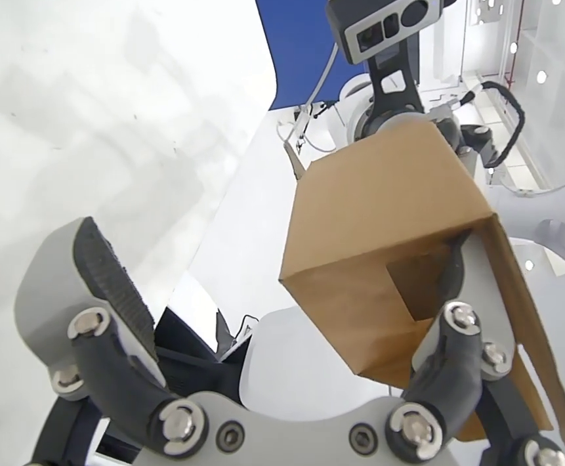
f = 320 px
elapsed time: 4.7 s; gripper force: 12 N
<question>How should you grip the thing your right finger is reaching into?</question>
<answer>Close gently on one of its walls so the cardboard doesn't crush or tear.</answer>
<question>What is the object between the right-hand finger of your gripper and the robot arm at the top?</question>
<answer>A brown cardboard box</answer>
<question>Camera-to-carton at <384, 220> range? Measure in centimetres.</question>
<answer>13.5</answer>
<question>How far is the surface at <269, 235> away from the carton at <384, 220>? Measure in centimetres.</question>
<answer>224.1</answer>
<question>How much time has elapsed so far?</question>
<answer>4.7 s</answer>
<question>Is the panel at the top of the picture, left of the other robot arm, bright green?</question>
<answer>No, that panel is blue.</answer>
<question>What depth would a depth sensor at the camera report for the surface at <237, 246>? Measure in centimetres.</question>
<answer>187.3</answer>
